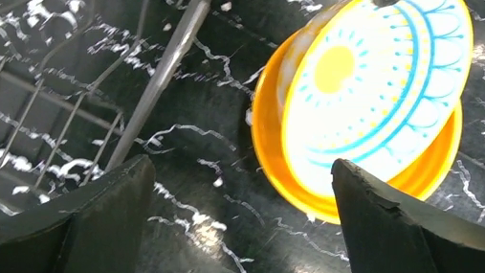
[request] Say right or left: where are the gripper jaws relative to the patterned bowl at pixel (380,78) in the photo?
[reply] left
[request] To get to the orange bowl at pixel (423,176), does the patterned bowl at pixel (380,78) need to travel up or down in the frame?
[reply] down
[request] State which way the orange bowl at pixel (423,176) must move sideways for it to be horizontally centred in the photo.
[reply] left
